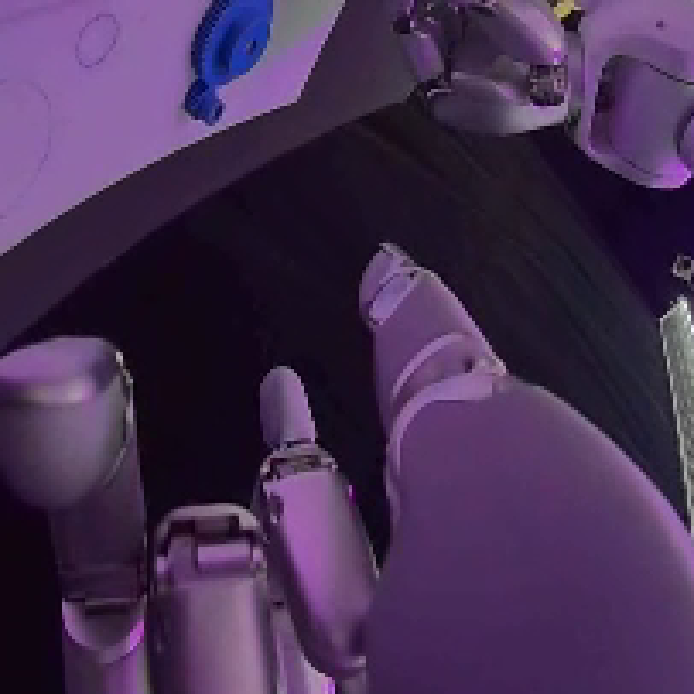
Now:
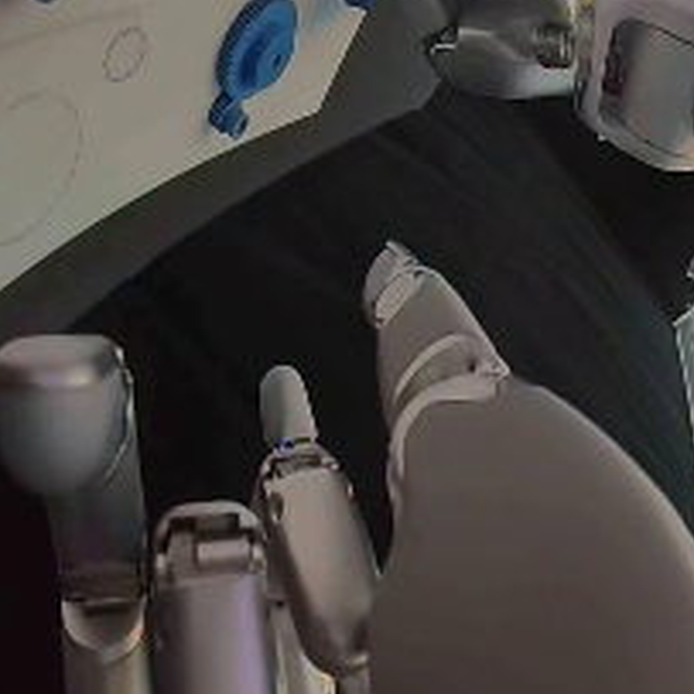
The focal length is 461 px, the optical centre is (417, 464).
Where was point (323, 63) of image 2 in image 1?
[301, 51]
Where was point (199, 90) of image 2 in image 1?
[174, 76]
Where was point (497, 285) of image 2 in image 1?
[480, 278]
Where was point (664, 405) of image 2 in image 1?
[648, 399]
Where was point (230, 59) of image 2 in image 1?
[205, 46]
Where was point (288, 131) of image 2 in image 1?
[266, 120]
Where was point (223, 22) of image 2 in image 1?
[198, 7]
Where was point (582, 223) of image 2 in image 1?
[567, 218]
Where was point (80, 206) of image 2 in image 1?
[53, 192]
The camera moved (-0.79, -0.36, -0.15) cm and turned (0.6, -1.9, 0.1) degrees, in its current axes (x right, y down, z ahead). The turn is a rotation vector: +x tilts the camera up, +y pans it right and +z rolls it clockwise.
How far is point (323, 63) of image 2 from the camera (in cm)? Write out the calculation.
Same point in image 1: (301, 51)
Lens distortion: too large to triangulate
Estimated depth ≈ 32.7 cm
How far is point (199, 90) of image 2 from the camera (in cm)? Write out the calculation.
Same point in image 1: (174, 76)
Lens distortion: too large to triangulate
Estimated depth ≈ 22.1 cm
